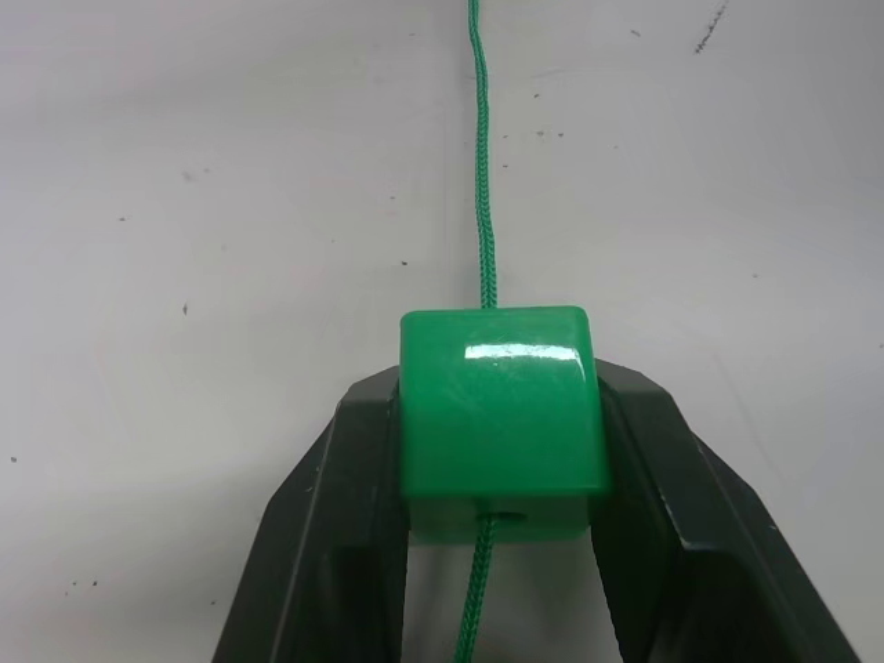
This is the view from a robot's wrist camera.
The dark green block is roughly 2.7 centimeters across.
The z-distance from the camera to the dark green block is 7.4 centimeters.
